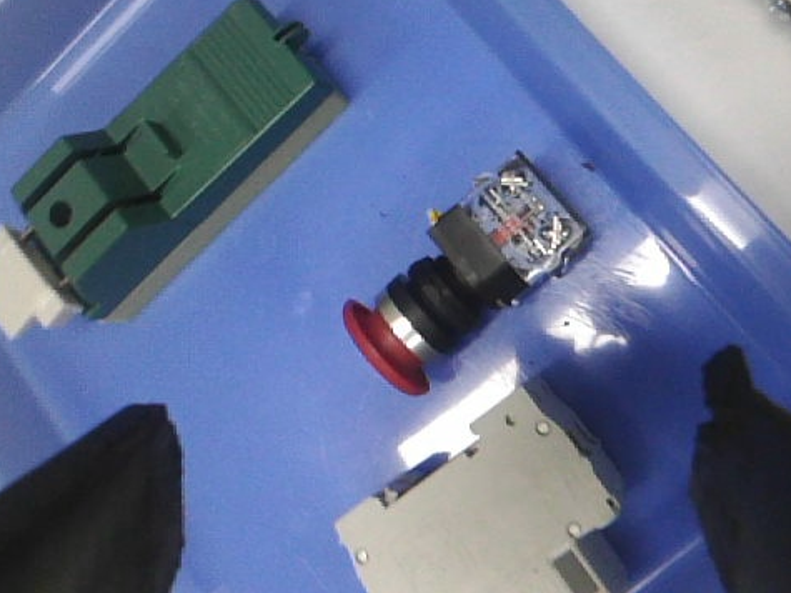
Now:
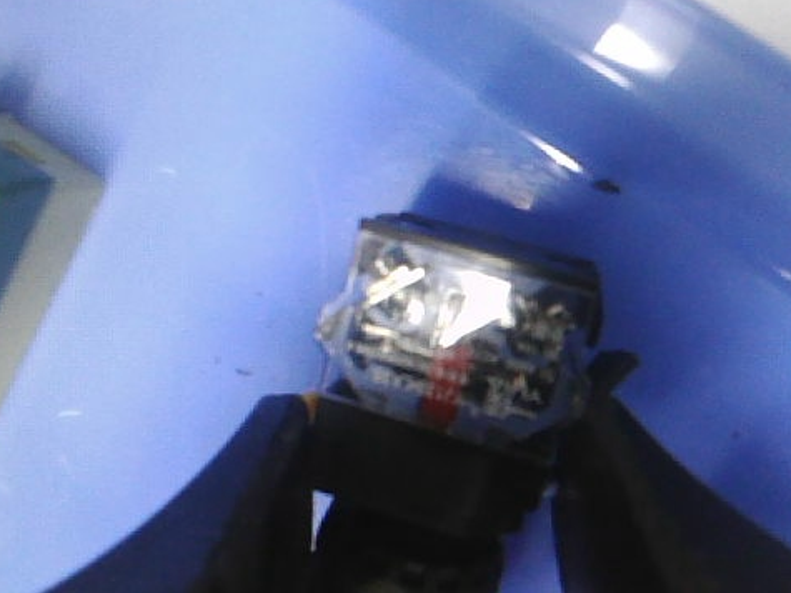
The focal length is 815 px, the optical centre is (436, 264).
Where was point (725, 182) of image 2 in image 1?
[635, 166]
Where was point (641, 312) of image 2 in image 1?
[588, 233]
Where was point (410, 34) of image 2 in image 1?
[517, 71]
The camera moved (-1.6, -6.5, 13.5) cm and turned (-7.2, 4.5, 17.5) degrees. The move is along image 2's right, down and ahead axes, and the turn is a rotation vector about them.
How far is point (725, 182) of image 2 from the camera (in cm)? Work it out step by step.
Match in image 1: (635, 166)
Lens distortion: small
With the camera's turn undone = (635, 166) rotated by (7.2, -4.5, -17.5) degrees = (519, 17)
Shift in x = 519 − 725 = -206 px
Pixels from centre = 519 − 436 = 83 px
Depth = (focal length × move right − pixels from centre × move ahead) ÷ shift = (815 × (-1.6) − 83 × 13.5) ÷ (-206) = (-1304 − 1120.5) ÷ (-206) = -2424.5 ÷ (-206) = 11.8 cm
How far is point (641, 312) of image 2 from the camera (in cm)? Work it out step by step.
Match in image 1: (588, 233)
Lens distortion: small
With the camera's turn undone = (588, 233) rotated by (7.2, -4.5, -17.5) degrees = (493, 97)
Shift in y = 97 − 312 = -215 px
Pixels from centre = 97 − 264 = -167 px
Depth = (focal length × move down − pixels from centre × move ahead) ÷ shift = (815 × (-6.5) − (-167) × 13.5) ÷ (-215) = (-5297.5 − (-2254.5)) ÷ (-215) = -3043 ÷ (-215) = 14.2 cm
